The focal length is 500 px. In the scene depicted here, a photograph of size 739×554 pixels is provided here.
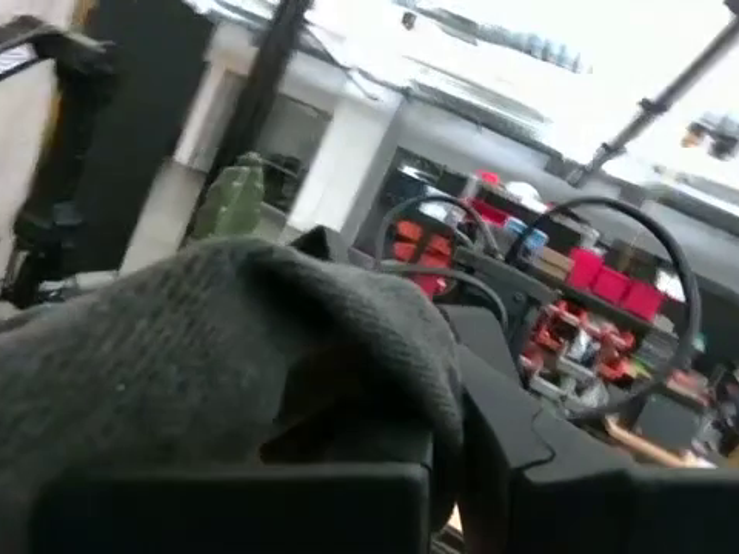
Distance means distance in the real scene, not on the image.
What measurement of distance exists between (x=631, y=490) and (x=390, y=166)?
17.192 ft

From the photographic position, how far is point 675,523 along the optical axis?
0.110ft

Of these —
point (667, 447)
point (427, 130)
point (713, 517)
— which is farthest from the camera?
point (427, 130)

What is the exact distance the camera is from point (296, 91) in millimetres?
5312

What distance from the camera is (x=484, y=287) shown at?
0.290m

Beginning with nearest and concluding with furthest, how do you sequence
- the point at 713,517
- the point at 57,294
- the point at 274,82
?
the point at 713,517
the point at 274,82
the point at 57,294

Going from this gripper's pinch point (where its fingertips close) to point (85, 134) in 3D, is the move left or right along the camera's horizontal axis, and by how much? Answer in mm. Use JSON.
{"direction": "left", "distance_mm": 427}

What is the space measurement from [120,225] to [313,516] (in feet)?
11.395

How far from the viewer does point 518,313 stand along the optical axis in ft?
0.976

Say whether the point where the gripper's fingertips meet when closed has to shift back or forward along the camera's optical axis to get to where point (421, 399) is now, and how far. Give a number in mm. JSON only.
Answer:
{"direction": "back", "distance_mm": 33}

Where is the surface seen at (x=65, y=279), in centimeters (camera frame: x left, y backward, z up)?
(48.9, -81.5, -0.4)

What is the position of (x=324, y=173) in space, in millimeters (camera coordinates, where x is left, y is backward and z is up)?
(477, -5352, 1107)

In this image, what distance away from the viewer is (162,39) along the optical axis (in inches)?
108.07

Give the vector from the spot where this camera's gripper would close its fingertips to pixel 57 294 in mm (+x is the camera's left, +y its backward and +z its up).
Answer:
(518, -710, -9)

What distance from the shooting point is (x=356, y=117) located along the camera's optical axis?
525.9cm

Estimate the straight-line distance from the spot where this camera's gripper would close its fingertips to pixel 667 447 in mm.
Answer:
2579

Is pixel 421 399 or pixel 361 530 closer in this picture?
pixel 361 530

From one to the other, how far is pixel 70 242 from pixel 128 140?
7.740 feet

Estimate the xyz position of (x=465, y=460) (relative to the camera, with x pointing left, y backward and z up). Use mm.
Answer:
(-16, -80, -30)

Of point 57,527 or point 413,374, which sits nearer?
point 57,527

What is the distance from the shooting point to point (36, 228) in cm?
74.2

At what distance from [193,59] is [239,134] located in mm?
2752

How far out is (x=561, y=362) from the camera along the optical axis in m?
2.296

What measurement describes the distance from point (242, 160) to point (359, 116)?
491.4 cm

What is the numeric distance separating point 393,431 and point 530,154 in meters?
5.167

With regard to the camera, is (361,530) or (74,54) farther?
(74,54)

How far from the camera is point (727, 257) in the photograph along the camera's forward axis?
13.888 ft
